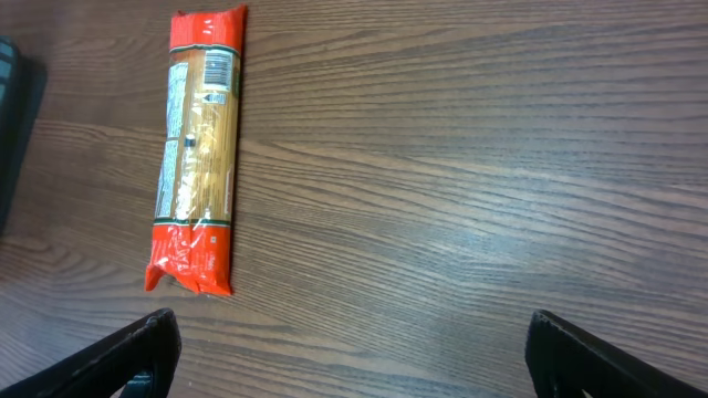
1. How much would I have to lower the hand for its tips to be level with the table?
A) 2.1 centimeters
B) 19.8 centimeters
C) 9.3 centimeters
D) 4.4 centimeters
B)
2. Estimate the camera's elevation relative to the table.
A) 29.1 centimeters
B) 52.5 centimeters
A)
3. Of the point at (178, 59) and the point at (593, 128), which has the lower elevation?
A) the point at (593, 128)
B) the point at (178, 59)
A)
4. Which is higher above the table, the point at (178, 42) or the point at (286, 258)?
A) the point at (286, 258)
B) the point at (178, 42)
B)
